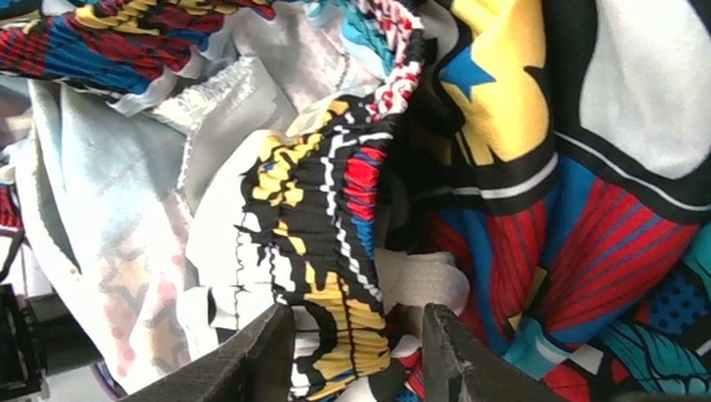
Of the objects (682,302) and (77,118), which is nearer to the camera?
(682,302)

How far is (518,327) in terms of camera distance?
0.15 metres

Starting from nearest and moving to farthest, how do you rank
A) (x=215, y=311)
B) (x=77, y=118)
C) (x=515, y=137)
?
(x=515, y=137) → (x=215, y=311) → (x=77, y=118)

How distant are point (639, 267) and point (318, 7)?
108mm

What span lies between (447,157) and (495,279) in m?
0.03

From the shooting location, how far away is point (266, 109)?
18.1 centimetres

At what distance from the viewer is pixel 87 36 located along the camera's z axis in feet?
0.51

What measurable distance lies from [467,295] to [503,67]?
65 mm

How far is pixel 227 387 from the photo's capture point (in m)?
0.09

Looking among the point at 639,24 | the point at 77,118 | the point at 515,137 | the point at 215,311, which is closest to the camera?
the point at 639,24

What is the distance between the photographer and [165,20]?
0.521 ft

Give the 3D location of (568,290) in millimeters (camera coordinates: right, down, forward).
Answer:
(53, 22, 141)

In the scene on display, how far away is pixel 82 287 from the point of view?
0.18m

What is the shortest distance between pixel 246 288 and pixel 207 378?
0.06 m

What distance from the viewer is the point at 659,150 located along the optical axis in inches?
4.46

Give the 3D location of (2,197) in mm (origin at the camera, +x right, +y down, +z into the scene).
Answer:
(-139, -1, 236)

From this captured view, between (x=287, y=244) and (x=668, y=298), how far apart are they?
94 millimetres

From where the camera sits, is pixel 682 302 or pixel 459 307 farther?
pixel 459 307

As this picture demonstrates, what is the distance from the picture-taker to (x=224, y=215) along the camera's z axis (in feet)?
0.50

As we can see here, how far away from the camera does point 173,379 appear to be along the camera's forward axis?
0.09 meters

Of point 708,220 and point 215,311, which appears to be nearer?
point 708,220

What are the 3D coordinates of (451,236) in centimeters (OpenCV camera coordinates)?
(2.7, 1.0, 15.9)
